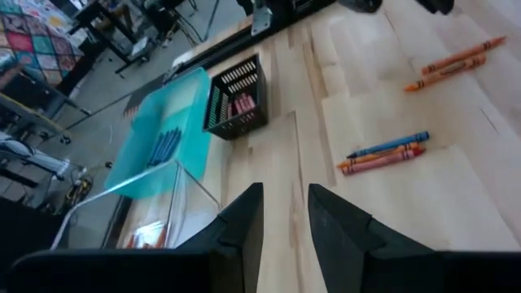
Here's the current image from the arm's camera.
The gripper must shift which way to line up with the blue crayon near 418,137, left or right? Right
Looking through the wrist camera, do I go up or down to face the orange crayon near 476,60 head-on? Up
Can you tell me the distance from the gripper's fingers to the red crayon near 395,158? 9.0 in
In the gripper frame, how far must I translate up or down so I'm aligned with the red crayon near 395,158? Down 2.1 in
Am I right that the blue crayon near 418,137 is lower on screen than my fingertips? No
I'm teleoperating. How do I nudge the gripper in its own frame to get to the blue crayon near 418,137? Right 6.4 in, then down 1.3 in, then forward 7.1 in
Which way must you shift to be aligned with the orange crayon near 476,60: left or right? Right
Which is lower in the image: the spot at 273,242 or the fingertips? The spot at 273,242
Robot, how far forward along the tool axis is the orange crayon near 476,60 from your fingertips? 9.1 in
